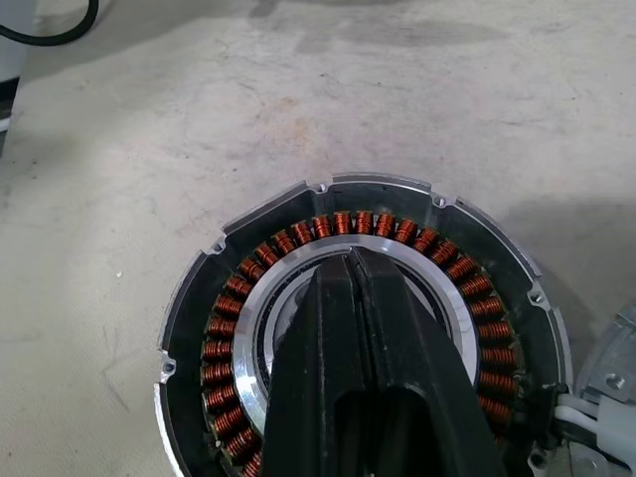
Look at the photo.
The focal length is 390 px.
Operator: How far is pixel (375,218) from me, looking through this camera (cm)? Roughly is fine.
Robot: It's about 12 centimeters away.
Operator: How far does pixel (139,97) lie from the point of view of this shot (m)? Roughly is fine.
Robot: 0.20 meters or so.
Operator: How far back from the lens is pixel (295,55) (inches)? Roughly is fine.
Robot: I'd say 8 inches.
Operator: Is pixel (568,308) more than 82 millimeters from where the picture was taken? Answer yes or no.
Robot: yes
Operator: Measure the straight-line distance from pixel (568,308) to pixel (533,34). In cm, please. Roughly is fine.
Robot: The distance is about 13 centimeters.
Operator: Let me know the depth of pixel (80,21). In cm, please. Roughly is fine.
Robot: Its depth is about 25 centimeters.
